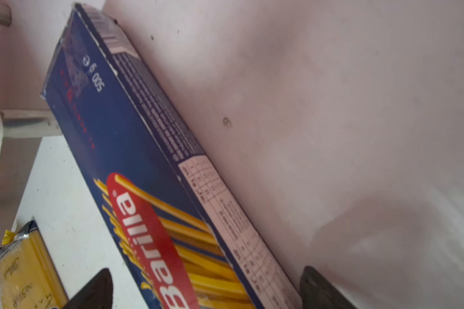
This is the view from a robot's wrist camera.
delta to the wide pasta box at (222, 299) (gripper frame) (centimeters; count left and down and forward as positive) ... [-0.9, 0.1, -0.7]
